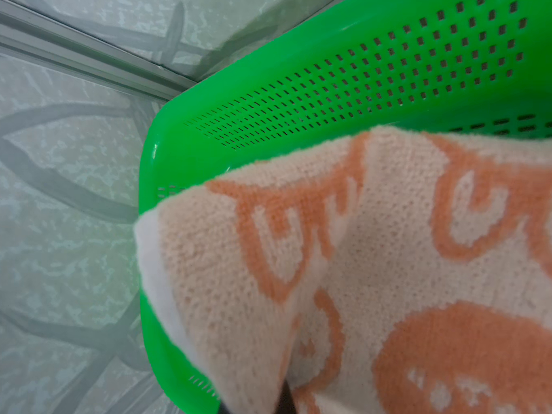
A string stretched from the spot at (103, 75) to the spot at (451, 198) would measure 35.6 centimeters.
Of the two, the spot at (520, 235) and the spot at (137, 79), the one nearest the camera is the spot at (520, 235).
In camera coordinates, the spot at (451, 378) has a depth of 8.6 centimeters.
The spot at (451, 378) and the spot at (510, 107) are 16.8 centimeters apart.
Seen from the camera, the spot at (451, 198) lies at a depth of 7.7 centimeters.
